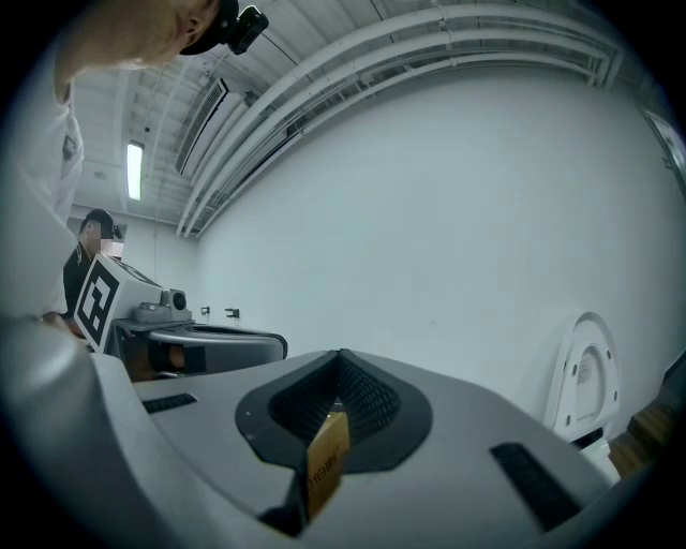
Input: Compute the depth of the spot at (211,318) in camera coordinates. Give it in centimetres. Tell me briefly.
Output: Looking through the camera, the spot at (211,318) is about 189.7 cm away.
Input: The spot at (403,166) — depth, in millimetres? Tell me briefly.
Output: The camera sees the spot at (403,166) at a depth of 744 mm.
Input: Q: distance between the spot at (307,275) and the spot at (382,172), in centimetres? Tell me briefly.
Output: The estimated distance from the spot at (382,172) to the spot at (307,275) is 75.2 cm.
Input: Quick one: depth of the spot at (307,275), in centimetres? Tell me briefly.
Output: The camera is separated from the spot at (307,275) by 100.2 cm.
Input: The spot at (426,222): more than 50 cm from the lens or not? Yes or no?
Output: yes
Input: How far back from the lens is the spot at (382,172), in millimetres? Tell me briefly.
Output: The spot at (382,172) is at a depth of 804 mm.
